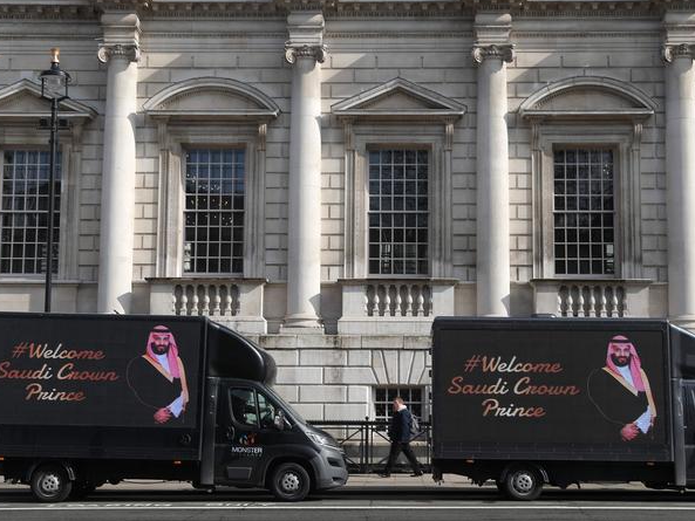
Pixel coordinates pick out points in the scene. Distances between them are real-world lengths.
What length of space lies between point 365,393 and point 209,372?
22.9 feet

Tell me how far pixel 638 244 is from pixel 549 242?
2105 millimetres

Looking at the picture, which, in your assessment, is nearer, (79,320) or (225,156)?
(79,320)

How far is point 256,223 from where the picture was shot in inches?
1071

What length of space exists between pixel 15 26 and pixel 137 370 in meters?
12.3

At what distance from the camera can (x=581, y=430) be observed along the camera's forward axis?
63.8 feet

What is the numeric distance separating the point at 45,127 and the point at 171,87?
411 centimetres

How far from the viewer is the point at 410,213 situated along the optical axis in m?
27.4

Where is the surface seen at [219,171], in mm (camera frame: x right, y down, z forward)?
(-3173, -2212, 27798)

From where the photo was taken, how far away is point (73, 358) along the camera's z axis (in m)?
19.5

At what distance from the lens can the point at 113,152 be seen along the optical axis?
27081 mm

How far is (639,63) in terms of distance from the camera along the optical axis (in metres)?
27.4

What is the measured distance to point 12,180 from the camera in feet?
91.9

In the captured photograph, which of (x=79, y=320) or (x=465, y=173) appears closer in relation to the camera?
(x=79, y=320)

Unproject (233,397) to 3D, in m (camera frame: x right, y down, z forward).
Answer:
(-2.00, 2.42, 19.70)

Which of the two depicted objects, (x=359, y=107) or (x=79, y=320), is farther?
(x=359, y=107)

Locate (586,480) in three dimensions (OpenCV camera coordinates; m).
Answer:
(4.15, 3.83, 19.39)

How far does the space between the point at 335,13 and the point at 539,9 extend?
5012 millimetres

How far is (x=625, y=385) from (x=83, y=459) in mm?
9488

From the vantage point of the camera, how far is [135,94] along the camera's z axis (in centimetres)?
2758

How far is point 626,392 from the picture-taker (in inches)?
771
